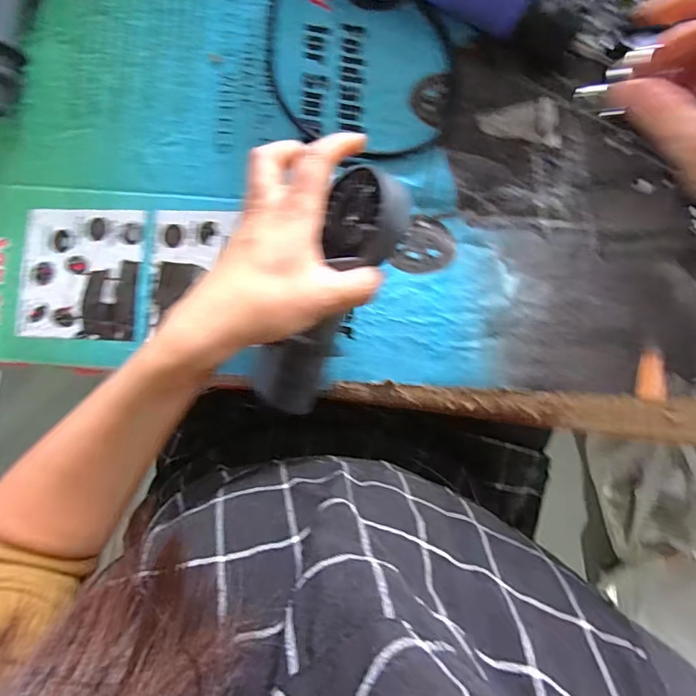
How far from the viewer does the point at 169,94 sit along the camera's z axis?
331 mm

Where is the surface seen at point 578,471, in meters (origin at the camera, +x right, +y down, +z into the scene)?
(0.496, 0.258, 1.159)

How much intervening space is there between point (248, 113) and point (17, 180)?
199mm

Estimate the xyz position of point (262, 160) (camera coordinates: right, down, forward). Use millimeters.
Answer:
(-52, -114, 258)

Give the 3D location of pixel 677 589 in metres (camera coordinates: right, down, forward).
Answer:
(0.567, 0.410, 0.982)

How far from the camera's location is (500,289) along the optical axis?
1.147ft

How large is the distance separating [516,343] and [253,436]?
10.26 inches

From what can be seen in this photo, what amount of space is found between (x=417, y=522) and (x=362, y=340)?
13.4 cm

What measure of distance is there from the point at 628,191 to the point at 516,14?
15.0 cm

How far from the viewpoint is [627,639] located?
0.785 feet

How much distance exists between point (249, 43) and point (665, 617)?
3.758 feet

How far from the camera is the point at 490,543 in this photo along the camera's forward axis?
0.257 metres

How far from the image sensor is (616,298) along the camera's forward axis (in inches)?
14.06

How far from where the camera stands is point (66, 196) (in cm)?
32.8

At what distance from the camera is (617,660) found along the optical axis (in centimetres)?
22.3

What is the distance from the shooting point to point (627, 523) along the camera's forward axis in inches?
41.30

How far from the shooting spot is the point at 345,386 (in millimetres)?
343

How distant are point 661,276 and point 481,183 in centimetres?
14.0
